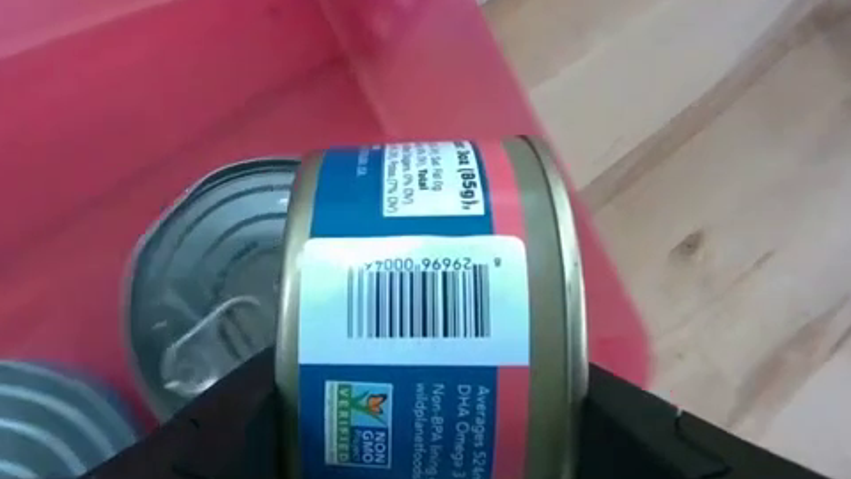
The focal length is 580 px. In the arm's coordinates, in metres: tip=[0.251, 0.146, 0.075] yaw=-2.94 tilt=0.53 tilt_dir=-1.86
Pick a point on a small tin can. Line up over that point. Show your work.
Small tin can: pixel (202, 284)
Going straight down, the gripper lands at: (416, 361)
Offset right in the image ~ -0.040 m
Offset up in the image ~ 0.018 m
Image right, in the arm's axes = (cos(yaw), sin(yaw)) = (cos(-2.94), sin(-2.94)) = (-0.980, -0.200)
Image up, in the arm's axes = (-sin(yaw), cos(yaw)) = (0.200, -0.980)
Move = offset right * image right + offset up * image up = -0.040 * (-0.980, -0.200) + 0.018 * (0.200, -0.980) = (0.043, -0.010) m
New position = tip + move = (0.251, 0.146) + (0.043, -0.010) = (0.294, 0.136) m
Distance to move = sqrt(0.043**2 + (-0.010)**2) = 0.044 m
Lined up already (within 0.02 m)? 0.044 >= 0.02, so no
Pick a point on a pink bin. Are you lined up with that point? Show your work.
Pink bin: pixel (36, 75)
Going straight down, the gripper lands at: (416, 361)
Offset right in the image ~ -0.092 m
Offset up in the image ~ 0.085 m
Image right, in the arm's axes = (cos(yaw), sin(yaw)) = (cos(-2.94), sin(-2.94)) = (-0.980, -0.200)
Image up, in the arm's axes = (-sin(yaw), cos(yaw)) = (0.200, -0.980)
Move = offset right * image right + offset up * image up = -0.092 * (-0.980, -0.200) + 0.085 * (0.200, -0.980) = (0.107, -0.065) m
New position = tip + move = (0.251, 0.146) + (0.107, -0.065) = (0.358, 0.081) m
Distance to move = sqrt(0.107**2 + (-0.065)**2) = 0.125 m
Lined up (within 0.02 m)? 0.125 >= 0.02, so no
